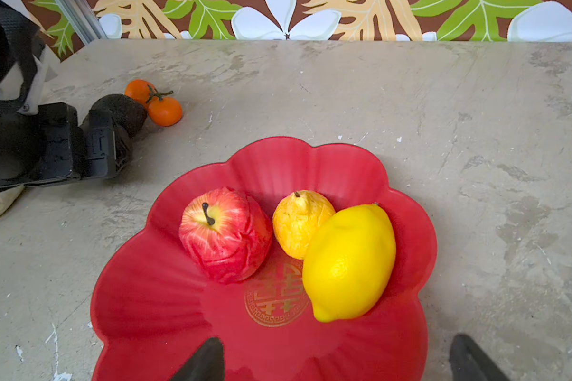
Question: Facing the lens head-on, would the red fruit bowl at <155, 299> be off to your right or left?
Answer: Right.

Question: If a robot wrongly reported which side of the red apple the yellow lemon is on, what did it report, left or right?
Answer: Left.

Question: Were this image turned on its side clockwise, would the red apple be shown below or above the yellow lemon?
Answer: Above.

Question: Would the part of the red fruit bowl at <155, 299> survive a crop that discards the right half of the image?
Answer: Yes.

